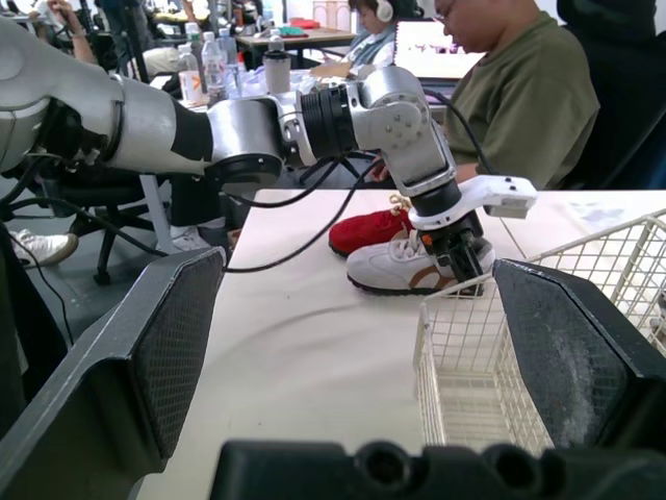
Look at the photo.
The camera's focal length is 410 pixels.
Operator: whats closer to the camera the spot at pixel column 564, row 67 or the spot at pixel column 302, row 384
Robot: The spot at pixel column 302, row 384.
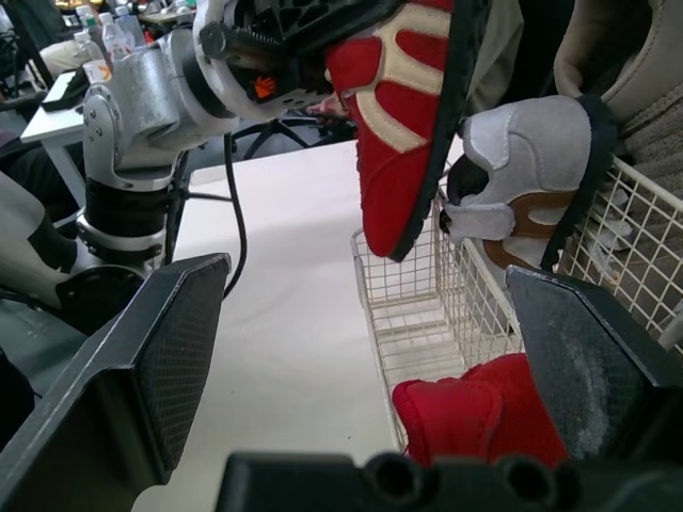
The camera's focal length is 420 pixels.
Operator: whats closer to the camera the spot at pixel column 147, row 479 or the spot at pixel column 70, row 297
Robot: The spot at pixel column 147, row 479.
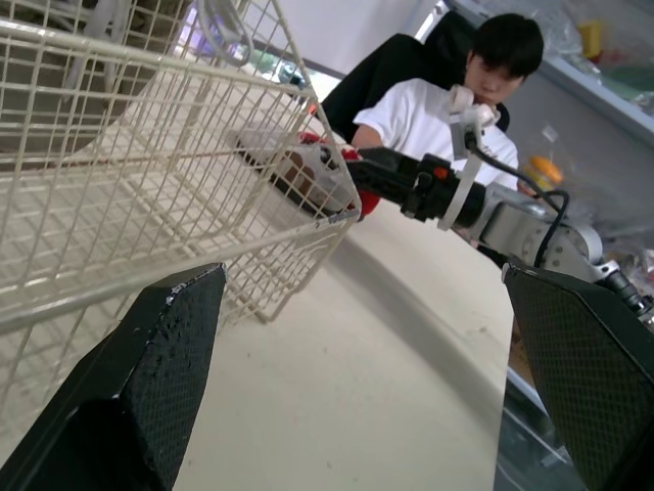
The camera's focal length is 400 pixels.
Operator: whats closer to the camera the spot at pixel column 65, row 282 or the spot at pixel column 153, row 173
Robot: The spot at pixel column 65, row 282.
